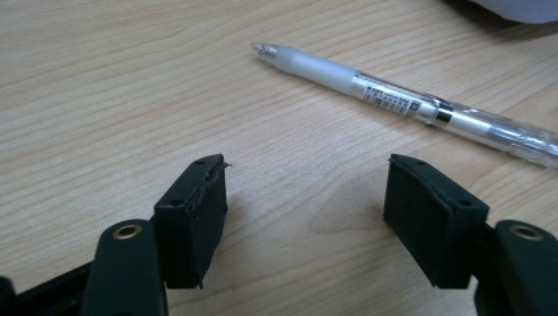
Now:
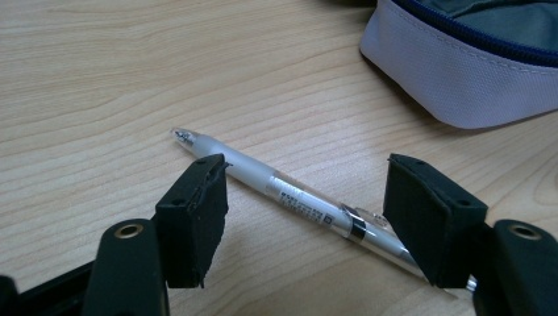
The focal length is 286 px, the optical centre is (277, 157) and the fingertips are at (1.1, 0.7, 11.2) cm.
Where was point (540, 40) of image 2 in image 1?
out of view
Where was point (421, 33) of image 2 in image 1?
out of view
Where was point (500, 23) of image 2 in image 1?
out of view
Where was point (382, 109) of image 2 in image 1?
[443, 22]
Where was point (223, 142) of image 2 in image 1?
[303, 52]
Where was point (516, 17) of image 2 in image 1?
out of view
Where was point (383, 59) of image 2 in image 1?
out of view
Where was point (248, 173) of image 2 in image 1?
[331, 77]
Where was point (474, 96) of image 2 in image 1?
out of view
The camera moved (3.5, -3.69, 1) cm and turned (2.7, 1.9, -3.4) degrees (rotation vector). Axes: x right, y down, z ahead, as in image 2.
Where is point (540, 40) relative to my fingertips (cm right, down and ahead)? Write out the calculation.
Match in image 1: out of view, so can't triangulate
Depth by eye ≈ 18.3 cm
Right of the camera = (x − centre x) × depth / focal length = (540 − 277) × 18.3 / 286 = 16.8 cm
Down from the camera = (y − centre y) × depth / focal length = (40 − 157) × 18.3 / 286 = -7.5 cm
Offset = (right, down, depth) − fingertips = (16.8, -7.5, 18.3) − (1.1, 0.7, 11.2) = (15.7, -8.2, 7.1) cm
Is that point where the fingertips would close? no
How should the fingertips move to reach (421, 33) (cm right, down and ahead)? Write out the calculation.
Match in image 1: out of view, so can't triangulate
Depth by eye ≈ 12.7 cm
Right of the camera = (x − centre x) × depth / focal length = (421 − 277) × 12.7 / 286 = 6.4 cm
Down from the camera = (y − centre y) × depth / focal length = (33 − 157) × 12.7 / 286 = -5.5 cm
Offset = (right, down, depth) − fingertips = (6.4, -5.5, 12.7) − (1.1, 0.7, 11.2) = (5.3, -6.2, 1.5) cm
Is that point where the fingertips would close? no
